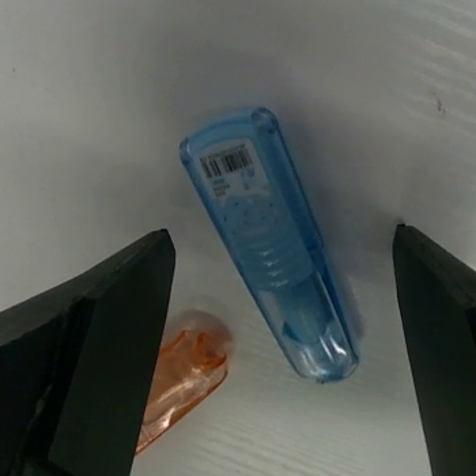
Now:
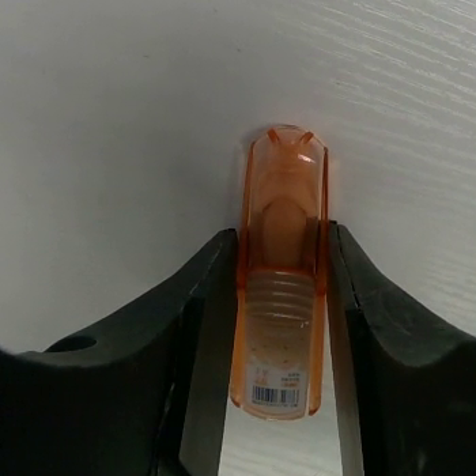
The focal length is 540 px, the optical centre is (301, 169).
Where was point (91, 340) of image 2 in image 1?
on the gripper
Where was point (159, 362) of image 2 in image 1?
on the gripper
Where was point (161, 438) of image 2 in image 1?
on the gripper
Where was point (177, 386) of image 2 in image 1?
on the gripper
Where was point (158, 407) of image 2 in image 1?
on the gripper
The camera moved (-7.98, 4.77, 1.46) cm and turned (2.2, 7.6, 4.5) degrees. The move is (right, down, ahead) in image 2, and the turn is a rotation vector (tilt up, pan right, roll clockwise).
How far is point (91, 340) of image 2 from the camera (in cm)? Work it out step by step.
In image 1: it moves with the camera, so can't triangulate
Estimated depth ≈ 7.4 cm
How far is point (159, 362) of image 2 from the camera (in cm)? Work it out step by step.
In image 1: it moves with the camera, so can't triangulate
Estimated depth ≈ 6.5 cm
